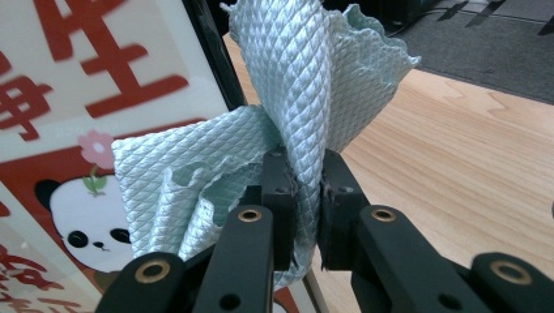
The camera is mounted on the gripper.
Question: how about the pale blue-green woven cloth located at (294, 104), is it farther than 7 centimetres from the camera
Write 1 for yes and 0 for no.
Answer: 1

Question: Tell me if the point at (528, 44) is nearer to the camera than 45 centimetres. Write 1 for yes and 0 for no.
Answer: 0

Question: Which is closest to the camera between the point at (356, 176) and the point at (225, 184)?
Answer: point at (225, 184)

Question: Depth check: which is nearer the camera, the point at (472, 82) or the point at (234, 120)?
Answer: point at (234, 120)

